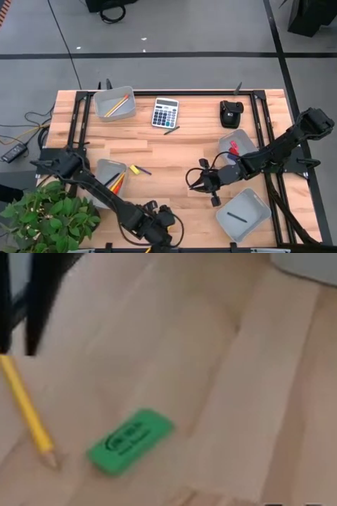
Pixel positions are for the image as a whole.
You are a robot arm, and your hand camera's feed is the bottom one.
Q1. Tell me the distance between the pencil located at 26,409 and the spot at 147,344. Round it. Use a full sentence.
A1. Between the pencil located at 26,409 and the spot at 147,344, the distance is 9 cm.

Q2. how much further is the spot at 107,322 than the pencil located at 26,409 from the cam
Round it. Use a full sentence.
A2. The depth gap between the pencil located at 26,409 and the farther spot at 107,322 is 7 cm.

Q3. How much farther away does the spot at 110,345 sit than the spot at 104,414? Round it. Use a full sentence.
A3. The depth offset of the spot at 110,345 relative to the spot at 104,414 is 5 cm.

Q4. At what distance from the camera does the spot at 33,269 appear? Round it. Use a full sentence.
A4. The spot at 33,269 has a depth from the camera of 23 cm.

Q5. What distance separates the spot at 147,344 from the camera? Round it. Use a full sentence.
A5. The image puts the spot at 147,344 at a depth of 35 cm.

Q6. How far is it from the spot at 104,414 over to the spot at 60,437? Round it. Use a full sentence.
A6. As the crow flies, the spot at 104,414 to the spot at 60,437 is 3 cm.

Q7. Who is nearer to the camera, the spot at 60,437 or the spot at 333,298? Use a full sentence.
A7. Between the spot at 60,437 and the spot at 333,298, the one closer to the camera is the spot at 60,437.

Q8. how far apart the spot at 333,298 and the spot at 107,322
Round it. Use a full sentence.
A8. A straight line from the spot at 333,298 to the spot at 107,322 would be 17 cm long.

